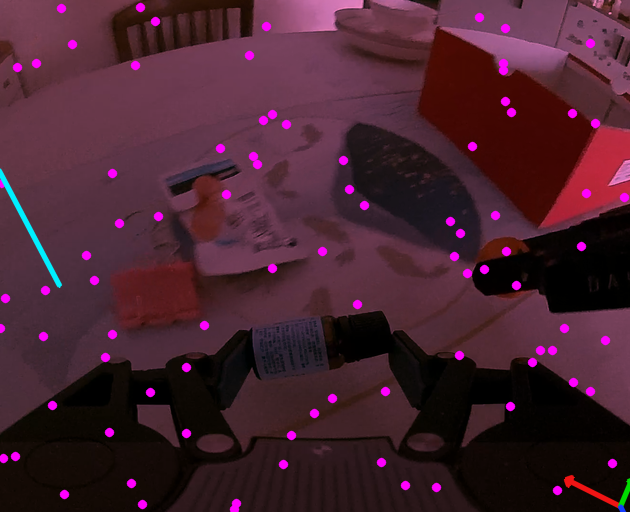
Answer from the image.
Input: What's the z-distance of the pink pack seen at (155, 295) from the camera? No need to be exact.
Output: Close to 191 mm.
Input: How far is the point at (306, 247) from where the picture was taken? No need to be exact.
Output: About 232 mm from the camera.
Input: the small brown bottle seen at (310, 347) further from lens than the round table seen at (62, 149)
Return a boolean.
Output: False
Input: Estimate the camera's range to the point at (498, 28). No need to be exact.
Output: It's 1738 mm away.
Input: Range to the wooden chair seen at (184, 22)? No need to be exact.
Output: Approximately 925 mm.
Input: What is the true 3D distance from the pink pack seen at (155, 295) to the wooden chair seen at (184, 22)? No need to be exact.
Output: Around 1120 mm.
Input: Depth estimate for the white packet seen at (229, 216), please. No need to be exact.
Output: Roughly 235 mm from the viewpoint.
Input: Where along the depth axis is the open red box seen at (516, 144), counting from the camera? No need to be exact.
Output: It's 265 mm away.
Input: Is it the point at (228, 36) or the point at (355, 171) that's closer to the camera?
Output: I'd say the point at (355, 171).
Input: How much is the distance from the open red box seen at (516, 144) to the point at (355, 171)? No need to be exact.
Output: About 147 mm.
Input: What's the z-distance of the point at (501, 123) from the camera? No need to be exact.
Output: Approximately 273 mm.
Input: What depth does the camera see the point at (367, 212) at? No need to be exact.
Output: About 268 mm from the camera.
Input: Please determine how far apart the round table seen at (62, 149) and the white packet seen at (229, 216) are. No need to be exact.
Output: That's roughly 256 mm.
